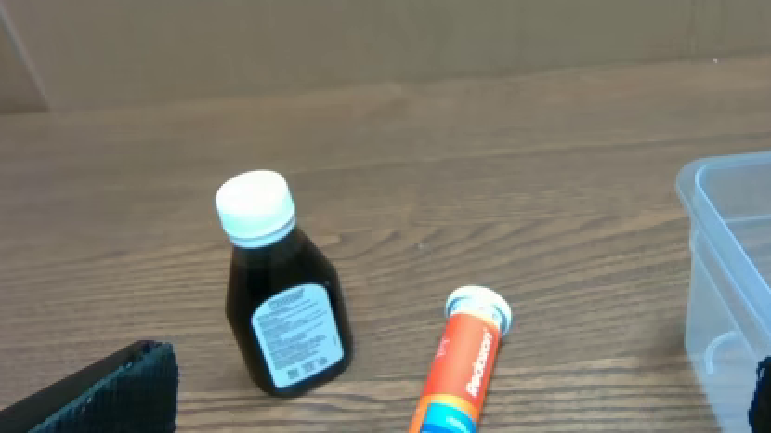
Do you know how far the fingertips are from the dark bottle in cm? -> About 19 centimeters.
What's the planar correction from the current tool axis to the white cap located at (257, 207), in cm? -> 9 centimeters left; 5 centimeters down.
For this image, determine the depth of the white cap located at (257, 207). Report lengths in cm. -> About 25 centimeters.
